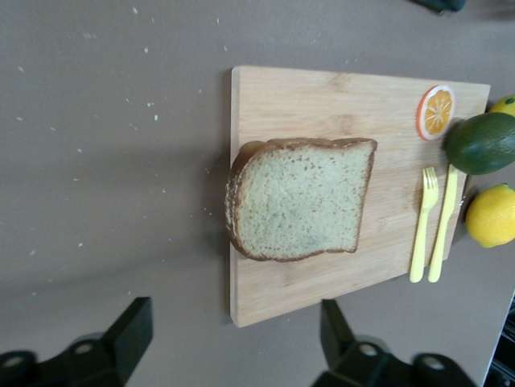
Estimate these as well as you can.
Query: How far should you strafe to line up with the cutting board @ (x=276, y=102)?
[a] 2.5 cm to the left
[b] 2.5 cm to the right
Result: b
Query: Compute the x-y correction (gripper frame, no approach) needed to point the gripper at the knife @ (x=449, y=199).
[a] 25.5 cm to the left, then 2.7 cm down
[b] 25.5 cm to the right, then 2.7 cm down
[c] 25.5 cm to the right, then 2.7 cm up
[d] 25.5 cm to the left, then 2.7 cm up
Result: c
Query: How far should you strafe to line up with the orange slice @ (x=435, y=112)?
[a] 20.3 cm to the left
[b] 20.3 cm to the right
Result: b
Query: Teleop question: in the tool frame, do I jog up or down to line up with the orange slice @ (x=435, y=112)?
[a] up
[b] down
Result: a
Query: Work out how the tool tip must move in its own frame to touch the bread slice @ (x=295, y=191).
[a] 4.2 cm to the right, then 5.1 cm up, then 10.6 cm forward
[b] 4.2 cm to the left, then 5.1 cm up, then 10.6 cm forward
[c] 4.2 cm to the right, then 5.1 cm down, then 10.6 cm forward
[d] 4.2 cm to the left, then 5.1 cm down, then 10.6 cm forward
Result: a
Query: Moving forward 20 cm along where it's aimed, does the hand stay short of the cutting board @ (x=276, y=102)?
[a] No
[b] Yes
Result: a
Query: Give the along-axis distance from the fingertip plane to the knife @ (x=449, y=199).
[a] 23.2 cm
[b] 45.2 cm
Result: a
